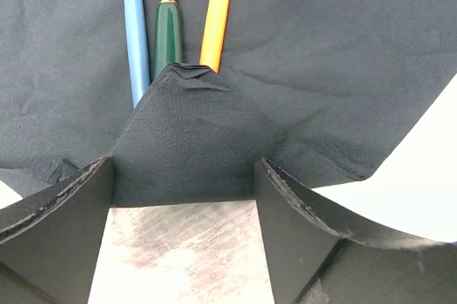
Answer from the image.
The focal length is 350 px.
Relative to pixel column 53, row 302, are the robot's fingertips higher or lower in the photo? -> higher
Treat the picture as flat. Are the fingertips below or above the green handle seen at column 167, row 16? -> below
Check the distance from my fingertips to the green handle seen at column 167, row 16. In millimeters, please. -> 65
